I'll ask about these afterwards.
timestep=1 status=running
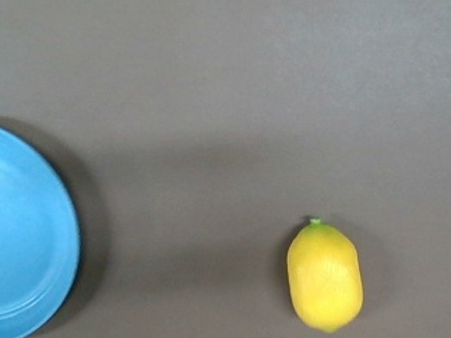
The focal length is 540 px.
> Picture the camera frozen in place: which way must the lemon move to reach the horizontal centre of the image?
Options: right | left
left
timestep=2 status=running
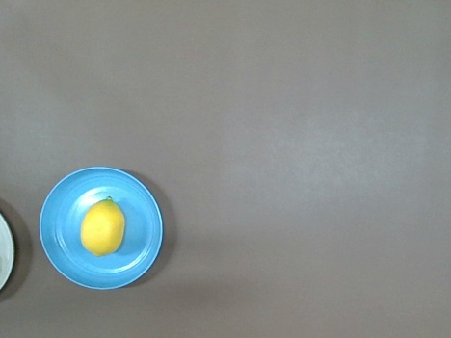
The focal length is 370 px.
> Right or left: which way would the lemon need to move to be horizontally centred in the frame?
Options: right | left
right
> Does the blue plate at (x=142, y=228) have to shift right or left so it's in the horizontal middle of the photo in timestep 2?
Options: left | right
right
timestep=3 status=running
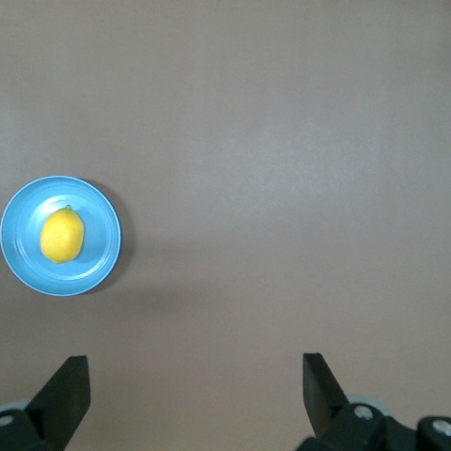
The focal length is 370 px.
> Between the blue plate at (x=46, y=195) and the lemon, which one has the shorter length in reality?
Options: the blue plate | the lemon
the lemon
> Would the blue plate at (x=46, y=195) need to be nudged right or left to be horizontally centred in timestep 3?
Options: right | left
right
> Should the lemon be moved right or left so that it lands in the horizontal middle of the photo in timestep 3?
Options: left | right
right
